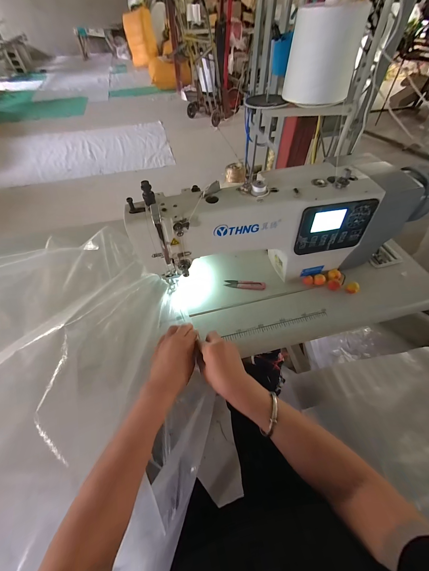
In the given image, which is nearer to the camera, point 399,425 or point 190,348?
point 190,348

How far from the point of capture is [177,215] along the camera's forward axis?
0.370 meters

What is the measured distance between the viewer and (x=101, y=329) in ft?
1.486

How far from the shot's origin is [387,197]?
18.78 inches

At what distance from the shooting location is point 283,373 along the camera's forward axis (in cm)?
98.2

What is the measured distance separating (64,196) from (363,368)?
2692 millimetres

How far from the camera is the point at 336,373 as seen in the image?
2.284ft

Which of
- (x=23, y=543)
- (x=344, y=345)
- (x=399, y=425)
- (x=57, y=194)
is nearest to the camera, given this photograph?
(x=23, y=543)

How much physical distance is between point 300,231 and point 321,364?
807mm

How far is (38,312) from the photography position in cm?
46.5

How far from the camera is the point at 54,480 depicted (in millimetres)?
335

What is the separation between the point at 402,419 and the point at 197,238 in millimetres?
724

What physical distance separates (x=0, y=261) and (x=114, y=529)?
599 mm

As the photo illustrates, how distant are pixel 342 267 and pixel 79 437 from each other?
664 mm

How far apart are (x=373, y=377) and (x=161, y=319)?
676 mm

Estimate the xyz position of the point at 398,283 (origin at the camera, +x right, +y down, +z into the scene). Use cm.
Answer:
(46.3, -0.5, 56.0)

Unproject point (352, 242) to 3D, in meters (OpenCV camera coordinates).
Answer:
(0.285, -0.089, 0.463)

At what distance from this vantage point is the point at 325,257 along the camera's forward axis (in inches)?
20.66

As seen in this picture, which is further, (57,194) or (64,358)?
(57,194)

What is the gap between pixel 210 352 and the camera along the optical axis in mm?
385

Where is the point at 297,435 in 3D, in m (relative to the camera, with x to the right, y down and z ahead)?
(0.127, 0.230, 0.337)

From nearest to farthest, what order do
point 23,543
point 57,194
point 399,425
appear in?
1. point 23,543
2. point 399,425
3. point 57,194
